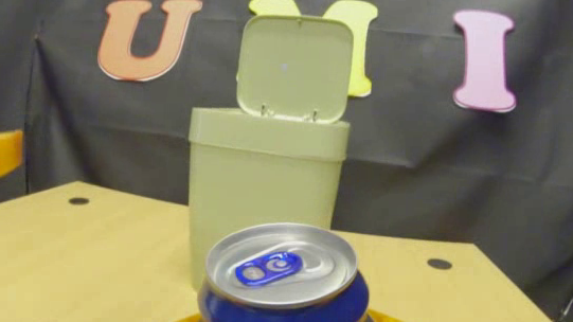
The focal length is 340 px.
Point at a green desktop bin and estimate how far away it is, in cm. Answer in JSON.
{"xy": [270, 144], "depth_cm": 39.0}
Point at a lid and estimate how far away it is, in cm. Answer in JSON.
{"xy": [293, 73], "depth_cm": 55.1}
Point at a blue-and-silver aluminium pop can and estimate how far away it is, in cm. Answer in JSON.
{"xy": [284, 287], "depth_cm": 9.9}
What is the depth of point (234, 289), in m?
0.098
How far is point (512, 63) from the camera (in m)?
0.678
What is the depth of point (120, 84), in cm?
86.3
